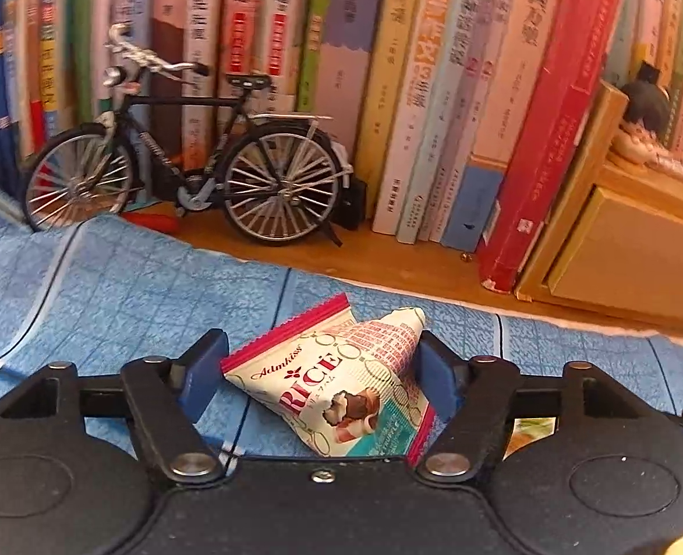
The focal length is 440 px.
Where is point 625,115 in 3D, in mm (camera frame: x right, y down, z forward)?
(151, -81, 182)

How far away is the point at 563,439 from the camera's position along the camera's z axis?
6.6cm

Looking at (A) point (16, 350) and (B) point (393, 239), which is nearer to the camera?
(A) point (16, 350)

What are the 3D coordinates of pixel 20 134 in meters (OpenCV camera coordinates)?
(-0.184, -0.077, 0.189)

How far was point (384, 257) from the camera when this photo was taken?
0.251 metres

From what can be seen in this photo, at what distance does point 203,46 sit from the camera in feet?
0.622

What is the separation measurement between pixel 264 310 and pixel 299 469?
127 millimetres

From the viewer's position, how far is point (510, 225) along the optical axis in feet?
0.732

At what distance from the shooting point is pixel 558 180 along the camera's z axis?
0.197 meters

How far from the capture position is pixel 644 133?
0.180 metres

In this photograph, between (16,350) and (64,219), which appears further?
(64,219)

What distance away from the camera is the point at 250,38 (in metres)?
0.190

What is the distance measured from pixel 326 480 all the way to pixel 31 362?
0.140m

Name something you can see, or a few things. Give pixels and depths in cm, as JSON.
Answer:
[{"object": "blue checked cloth", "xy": [35, 286], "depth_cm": 16.1}, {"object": "wooden drawer box", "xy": [646, 262], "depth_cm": 21.1}, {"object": "model bicycle", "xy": [186, 175], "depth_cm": 21.7}]

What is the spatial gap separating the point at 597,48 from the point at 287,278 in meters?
0.182

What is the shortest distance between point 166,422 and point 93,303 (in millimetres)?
118

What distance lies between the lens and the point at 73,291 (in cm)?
16.5

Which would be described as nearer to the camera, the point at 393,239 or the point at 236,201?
the point at 236,201
